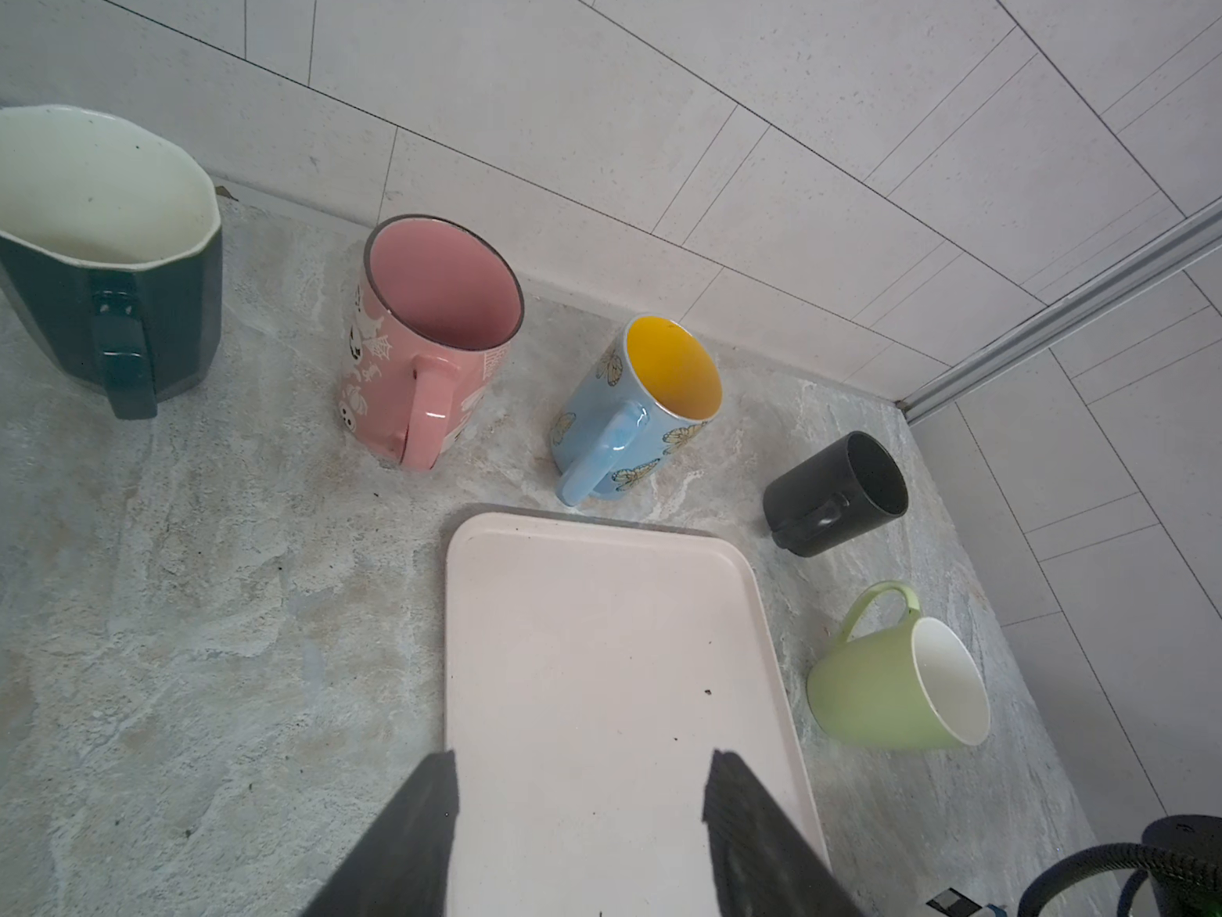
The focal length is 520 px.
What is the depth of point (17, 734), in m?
0.22
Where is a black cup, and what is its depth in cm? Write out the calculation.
Location: (839, 494)
Opposite edges: (768, 523), (896, 465)
Span in pixels = √((896 - 768)² + (523 - 465)²) = 141 px
True span ≈ 12.7 cm
Depth = focal length × true span / span in pixels = 520 × 12.7 / 141 = 46.8 cm
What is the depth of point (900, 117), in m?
0.44
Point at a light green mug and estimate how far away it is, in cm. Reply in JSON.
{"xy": [896, 687], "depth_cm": 36.9}
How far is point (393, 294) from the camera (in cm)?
31.0
